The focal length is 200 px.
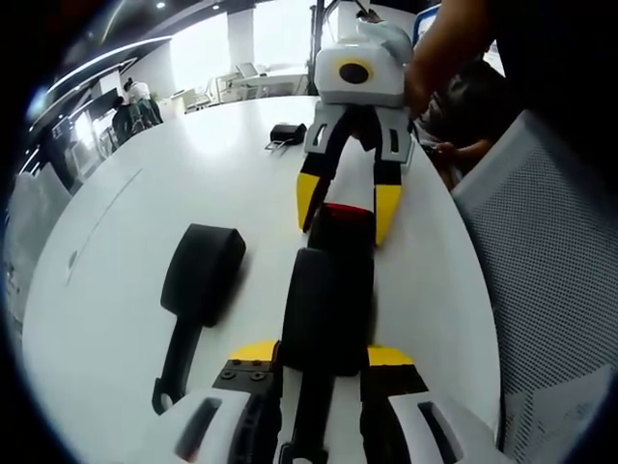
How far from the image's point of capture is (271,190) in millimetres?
209

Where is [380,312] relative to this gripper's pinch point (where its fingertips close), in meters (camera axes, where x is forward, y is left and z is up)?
(0.018, -0.040, 0.013)

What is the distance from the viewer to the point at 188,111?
272.1cm

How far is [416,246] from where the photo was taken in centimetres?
16.9

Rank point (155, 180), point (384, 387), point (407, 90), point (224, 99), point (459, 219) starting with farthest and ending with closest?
point (224, 99) > point (155, 180) > point (459, 219) > point (407, 90) > point (384, 387)

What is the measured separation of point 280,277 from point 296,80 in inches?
77.47

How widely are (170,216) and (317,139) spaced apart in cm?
18.2

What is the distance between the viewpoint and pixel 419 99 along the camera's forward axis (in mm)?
151

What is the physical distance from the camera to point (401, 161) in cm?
14.9

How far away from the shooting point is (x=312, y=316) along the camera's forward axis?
0.101 metres

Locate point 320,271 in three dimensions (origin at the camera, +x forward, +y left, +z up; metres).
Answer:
(0.113, -0.001, -0.013)

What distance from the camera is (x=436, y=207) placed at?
0.203m

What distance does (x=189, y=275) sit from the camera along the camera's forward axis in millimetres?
115

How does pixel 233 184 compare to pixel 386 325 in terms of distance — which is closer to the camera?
pixel 386 325

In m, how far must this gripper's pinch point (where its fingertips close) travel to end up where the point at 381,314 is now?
0.046

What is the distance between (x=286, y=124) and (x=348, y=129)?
149 millimetres

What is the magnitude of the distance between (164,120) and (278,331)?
4.160m

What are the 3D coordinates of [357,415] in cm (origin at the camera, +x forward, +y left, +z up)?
(9.2, -2.4, -10.2)

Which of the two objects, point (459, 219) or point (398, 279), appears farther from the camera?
point (459, 219)

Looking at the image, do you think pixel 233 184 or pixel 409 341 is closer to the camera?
pixel 409 341

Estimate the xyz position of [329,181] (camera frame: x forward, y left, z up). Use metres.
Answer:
(0.183, -0.010, 0.062)

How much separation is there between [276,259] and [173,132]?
1.761 ft

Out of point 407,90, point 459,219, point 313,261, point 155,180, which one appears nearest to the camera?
point 313,261

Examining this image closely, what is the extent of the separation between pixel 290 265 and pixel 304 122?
318 mm

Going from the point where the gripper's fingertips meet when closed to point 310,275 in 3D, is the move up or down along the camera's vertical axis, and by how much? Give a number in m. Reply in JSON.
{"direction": "up", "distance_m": 0.043}

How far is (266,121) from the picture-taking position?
35.2cm

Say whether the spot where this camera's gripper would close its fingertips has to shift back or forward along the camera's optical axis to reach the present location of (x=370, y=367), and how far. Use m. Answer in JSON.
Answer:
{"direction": "back", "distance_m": 0.038}
